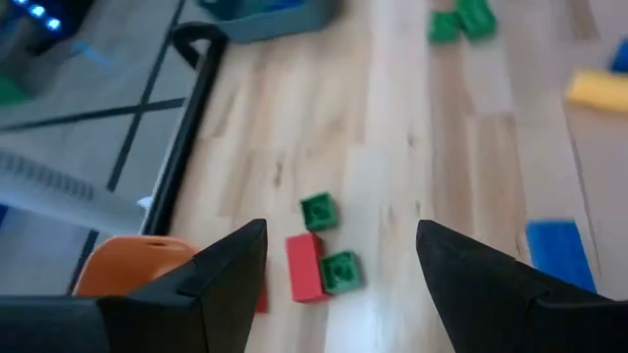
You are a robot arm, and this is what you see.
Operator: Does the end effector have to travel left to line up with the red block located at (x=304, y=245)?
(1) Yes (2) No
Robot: 1
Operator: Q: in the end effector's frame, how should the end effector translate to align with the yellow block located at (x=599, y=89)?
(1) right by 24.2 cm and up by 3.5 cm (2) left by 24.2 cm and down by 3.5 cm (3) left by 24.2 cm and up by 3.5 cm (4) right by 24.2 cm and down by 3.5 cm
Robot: 1
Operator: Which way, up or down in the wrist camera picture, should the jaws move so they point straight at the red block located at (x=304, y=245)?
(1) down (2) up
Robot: 1
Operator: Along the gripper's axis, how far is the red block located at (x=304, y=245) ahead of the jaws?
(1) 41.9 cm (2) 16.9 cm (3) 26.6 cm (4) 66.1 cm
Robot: 2
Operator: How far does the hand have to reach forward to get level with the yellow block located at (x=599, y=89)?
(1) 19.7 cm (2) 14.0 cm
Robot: 1
